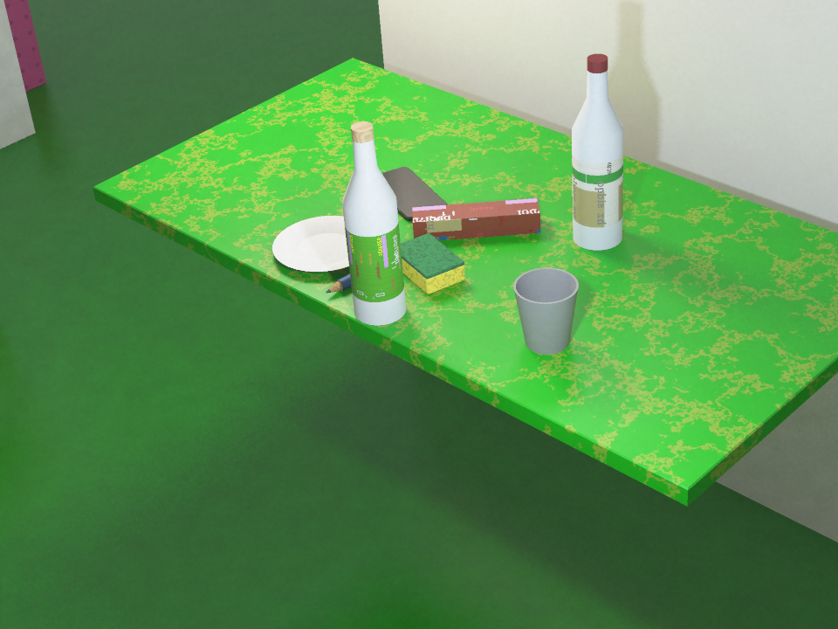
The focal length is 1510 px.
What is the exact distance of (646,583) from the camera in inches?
105.70

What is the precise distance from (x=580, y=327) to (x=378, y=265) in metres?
0.30

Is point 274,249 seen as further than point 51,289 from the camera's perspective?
No

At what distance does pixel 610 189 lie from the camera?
2.25 m

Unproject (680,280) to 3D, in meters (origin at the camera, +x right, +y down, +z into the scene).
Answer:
(0.384, -0.049, 2.219)

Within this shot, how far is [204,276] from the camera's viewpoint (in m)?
3.62

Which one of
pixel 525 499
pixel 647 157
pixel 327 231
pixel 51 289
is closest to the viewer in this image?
pixel 327 231

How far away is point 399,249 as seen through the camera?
2137 millimetres

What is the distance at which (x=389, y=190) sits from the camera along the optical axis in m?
2.09

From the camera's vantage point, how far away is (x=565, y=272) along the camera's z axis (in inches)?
82.20

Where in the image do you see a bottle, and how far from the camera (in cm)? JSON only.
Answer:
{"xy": [373, 236], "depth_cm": 209.3}

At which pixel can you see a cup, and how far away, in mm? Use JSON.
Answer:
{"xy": [546, 308], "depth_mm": 2034}

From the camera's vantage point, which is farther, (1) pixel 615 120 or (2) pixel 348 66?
(2) pixel 348 66

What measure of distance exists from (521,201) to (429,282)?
0.792 feet

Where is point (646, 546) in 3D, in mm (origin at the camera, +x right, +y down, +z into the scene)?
(415, 423, 2761)

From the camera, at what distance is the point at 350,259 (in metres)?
2.14

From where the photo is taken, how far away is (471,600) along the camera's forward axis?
2679 millimetres

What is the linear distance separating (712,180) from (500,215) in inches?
17.02

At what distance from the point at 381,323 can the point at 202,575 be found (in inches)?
32.90
